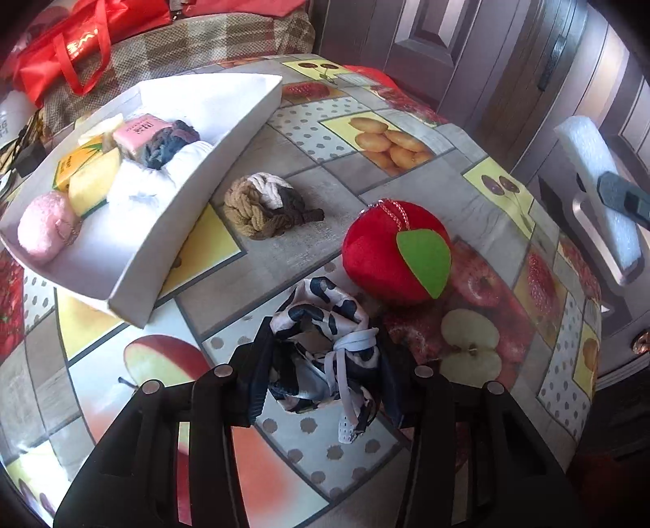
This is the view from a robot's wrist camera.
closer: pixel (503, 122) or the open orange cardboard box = no open orange cardboard box in this image
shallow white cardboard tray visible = yes
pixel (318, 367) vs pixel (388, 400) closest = pixel (388, 400)
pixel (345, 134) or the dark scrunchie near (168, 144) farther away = pixel (345, 134)
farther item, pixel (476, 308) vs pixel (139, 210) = pixel (476, 308)
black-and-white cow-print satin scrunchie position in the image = (325, 358)
